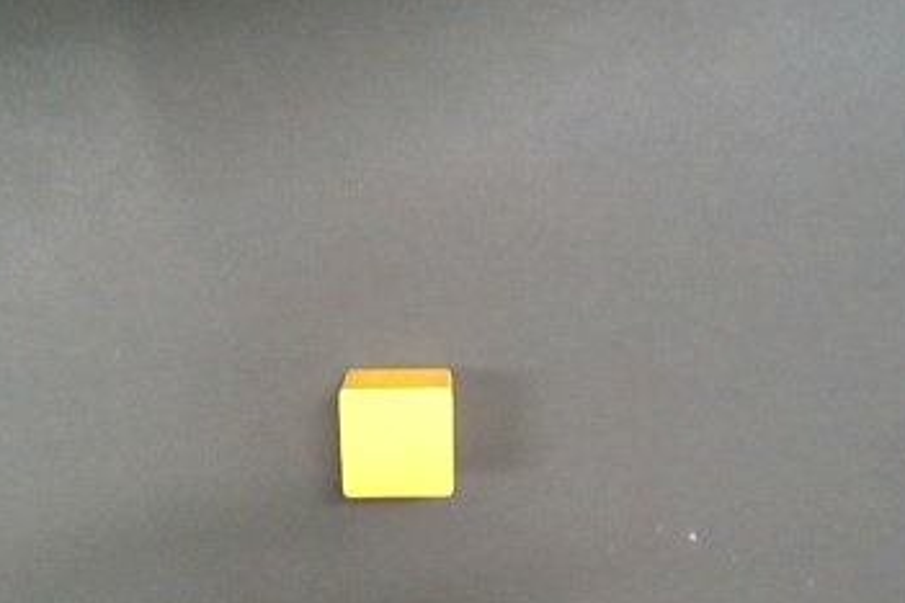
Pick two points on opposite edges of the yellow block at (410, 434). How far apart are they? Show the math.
Physical span ≈ 4.9 cm
Edge pixels: (341, 434), (452, 434)
Apparent span = 452 − 341 = 111 px
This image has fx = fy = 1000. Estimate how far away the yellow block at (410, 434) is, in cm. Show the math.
Distance from the camera = focal length × physical span ÷ apparent span = 1000 × 4.9 ÷ 111 = 44.1 cm
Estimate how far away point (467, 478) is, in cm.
50.0
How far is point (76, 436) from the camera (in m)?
0.491
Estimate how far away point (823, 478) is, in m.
0.503
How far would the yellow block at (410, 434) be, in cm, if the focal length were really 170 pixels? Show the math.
Distance from the camera = focal length × physical span ÷ apparent span = 170 × 4.9 ÷ 111 = 7.5 cm
